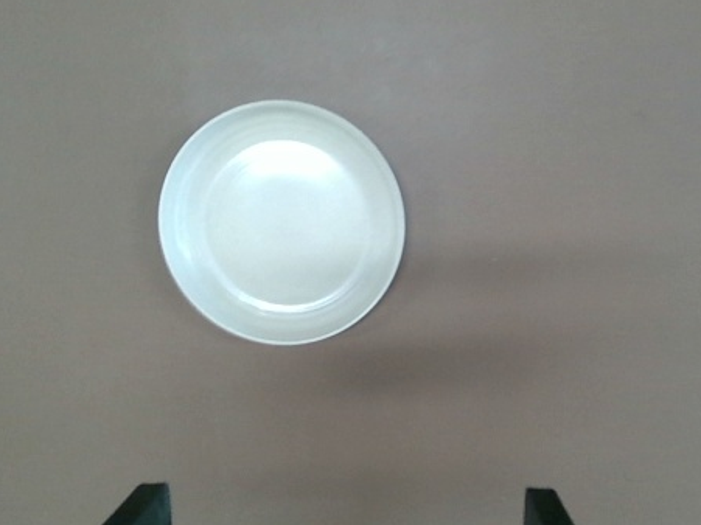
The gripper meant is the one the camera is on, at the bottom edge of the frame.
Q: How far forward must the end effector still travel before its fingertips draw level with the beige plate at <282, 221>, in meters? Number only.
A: 0.353
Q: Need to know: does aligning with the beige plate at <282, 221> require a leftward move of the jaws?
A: Yep.
